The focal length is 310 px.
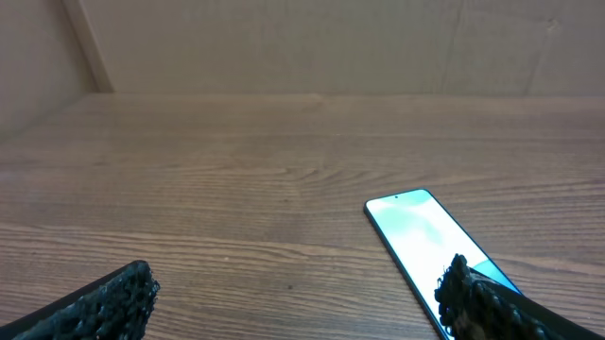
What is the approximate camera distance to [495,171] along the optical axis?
1.214 ft

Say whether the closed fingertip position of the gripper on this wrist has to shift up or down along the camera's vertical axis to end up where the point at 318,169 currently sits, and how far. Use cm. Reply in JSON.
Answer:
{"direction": "up", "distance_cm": 3.5}

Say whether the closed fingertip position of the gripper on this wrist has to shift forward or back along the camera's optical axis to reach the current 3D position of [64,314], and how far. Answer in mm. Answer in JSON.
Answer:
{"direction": "back", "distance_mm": 33}

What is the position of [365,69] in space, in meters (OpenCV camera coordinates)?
(0.113, -0.185, 0.560)

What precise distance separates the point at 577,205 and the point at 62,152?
26.18 inches

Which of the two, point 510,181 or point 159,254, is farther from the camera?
point 510,181

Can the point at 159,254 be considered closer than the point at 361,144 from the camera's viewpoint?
Yes

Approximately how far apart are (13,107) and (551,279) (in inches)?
30.54

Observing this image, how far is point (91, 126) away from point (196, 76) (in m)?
0.206

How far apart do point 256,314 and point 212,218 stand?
4.89 inches

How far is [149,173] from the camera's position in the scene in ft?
1.317

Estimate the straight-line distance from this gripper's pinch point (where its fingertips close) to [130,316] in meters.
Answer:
0.049

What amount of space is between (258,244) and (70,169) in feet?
1.020

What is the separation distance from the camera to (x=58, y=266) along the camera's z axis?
11.21 inches

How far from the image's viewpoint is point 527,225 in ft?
0.979

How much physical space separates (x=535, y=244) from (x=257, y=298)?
10.03 inches

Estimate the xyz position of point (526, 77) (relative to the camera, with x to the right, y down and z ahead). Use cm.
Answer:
(39.2, -16.3, 53.6)

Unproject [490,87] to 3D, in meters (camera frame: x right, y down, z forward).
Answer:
(0.338, -0.151, 0.552)

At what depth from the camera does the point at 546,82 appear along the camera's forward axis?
536 mm

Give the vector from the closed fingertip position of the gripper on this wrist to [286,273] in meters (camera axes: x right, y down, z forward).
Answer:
(-0.014, 0.056, 0.172)

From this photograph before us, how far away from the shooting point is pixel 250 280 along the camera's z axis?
263 mm

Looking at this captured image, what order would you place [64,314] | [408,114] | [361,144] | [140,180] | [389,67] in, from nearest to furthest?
[64,314] < [140,180] < [361,144] < [408,114] < [389,67]

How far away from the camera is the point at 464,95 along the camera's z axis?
55.2cm

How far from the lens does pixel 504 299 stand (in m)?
0.071

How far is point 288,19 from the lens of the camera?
1.724 ft

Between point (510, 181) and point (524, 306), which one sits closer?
point (524, 306)

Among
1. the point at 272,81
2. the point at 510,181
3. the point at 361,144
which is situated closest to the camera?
the point at 510,181
